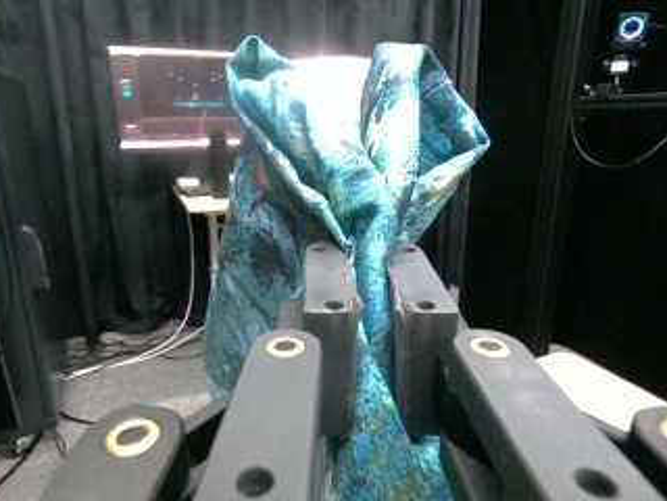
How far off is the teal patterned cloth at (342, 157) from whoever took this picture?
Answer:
About 4.2 in.
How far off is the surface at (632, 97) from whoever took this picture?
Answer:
About 50.9 in.
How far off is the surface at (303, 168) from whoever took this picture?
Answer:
About 4.5 in.
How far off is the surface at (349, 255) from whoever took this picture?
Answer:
About 4.0 in.
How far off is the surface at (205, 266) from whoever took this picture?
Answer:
About 76.8 in.
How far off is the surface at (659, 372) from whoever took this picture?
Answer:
About 51.8 in.
